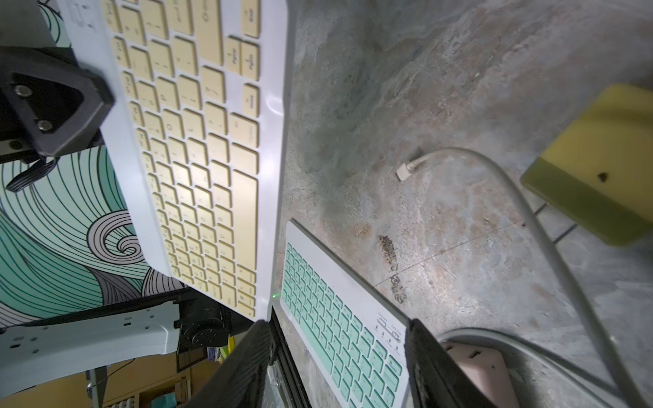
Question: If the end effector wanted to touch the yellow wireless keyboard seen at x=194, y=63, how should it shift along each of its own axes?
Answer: left 7.3 centimetres / up 9.5 centimetres / forward 7.3 centimetres

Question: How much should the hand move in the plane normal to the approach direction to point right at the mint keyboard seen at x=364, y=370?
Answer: right 3.0 centimetres / down 15.7 centimetres

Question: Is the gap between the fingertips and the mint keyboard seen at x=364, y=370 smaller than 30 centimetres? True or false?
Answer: true

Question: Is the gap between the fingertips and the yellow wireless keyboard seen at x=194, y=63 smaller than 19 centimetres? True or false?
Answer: true

